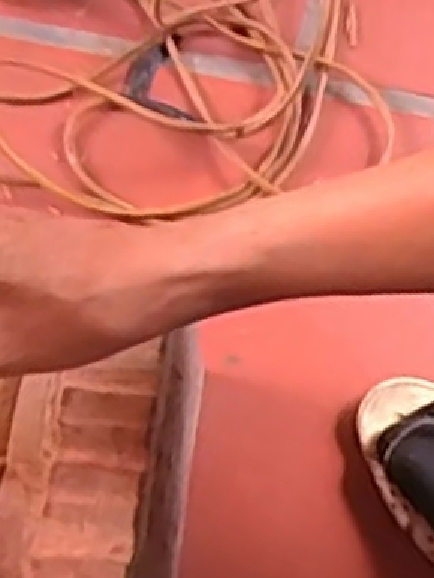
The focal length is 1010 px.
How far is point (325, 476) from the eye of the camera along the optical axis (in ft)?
2.175

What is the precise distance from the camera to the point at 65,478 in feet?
1.480

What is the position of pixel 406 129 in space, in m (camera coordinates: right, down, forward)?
(0.141, -0.118, 0.748)

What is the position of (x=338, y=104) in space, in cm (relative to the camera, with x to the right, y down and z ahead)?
(9.4, -14.2, 77.0)

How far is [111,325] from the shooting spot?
349 millimetres

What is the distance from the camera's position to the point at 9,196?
721 mm

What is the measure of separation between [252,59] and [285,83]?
3.4 cm

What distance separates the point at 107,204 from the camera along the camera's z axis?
0.717m

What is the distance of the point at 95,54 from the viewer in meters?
0.782

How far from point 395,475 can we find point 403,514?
2.3 cm

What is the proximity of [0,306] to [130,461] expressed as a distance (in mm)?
129

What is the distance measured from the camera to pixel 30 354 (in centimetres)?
35.5

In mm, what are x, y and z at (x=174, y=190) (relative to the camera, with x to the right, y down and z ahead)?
(-31, -72, 739)

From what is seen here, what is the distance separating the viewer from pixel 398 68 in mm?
768

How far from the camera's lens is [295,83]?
2.485 ft
